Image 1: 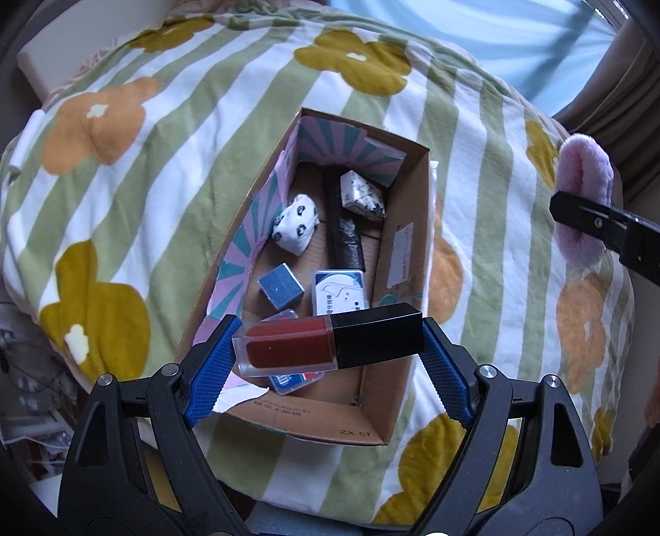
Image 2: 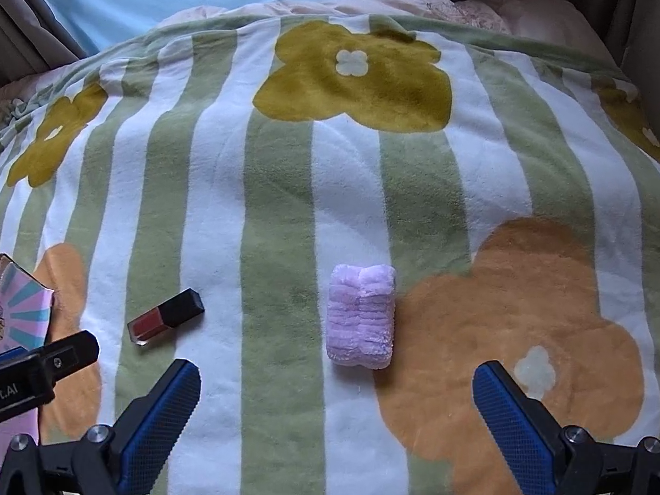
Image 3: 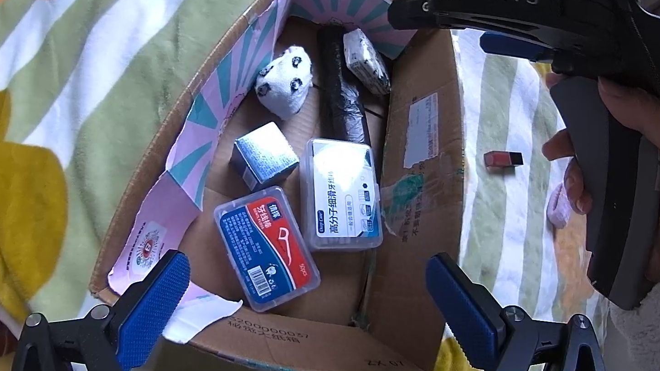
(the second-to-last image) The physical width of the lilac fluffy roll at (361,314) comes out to 5 cm.
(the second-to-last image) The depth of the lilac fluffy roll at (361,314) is 24 cm.
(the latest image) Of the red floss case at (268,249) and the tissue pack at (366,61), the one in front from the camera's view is the red floss case.
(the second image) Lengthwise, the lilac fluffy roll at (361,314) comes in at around 8 cm.
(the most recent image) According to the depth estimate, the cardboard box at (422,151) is 21 cm from the camera.
